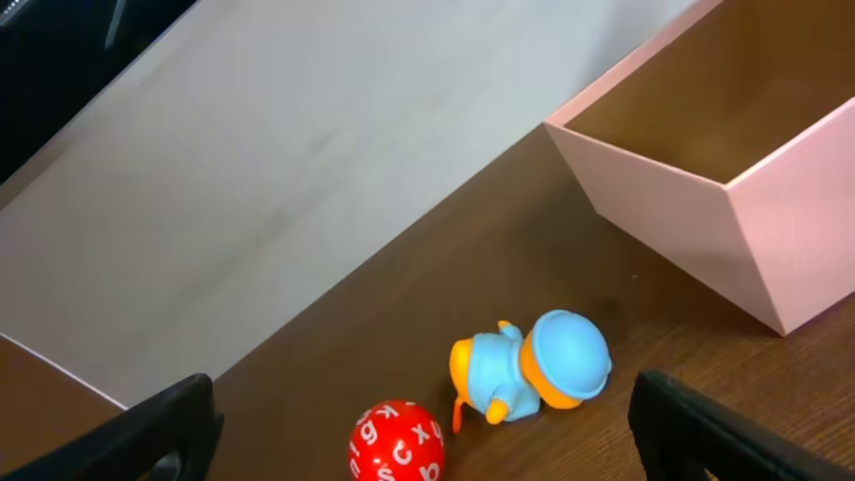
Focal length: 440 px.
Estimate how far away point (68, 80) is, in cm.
51.4
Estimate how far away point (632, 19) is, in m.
0.58
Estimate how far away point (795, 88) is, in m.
0.34
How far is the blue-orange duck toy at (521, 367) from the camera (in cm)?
28.7
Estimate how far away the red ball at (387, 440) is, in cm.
28.2
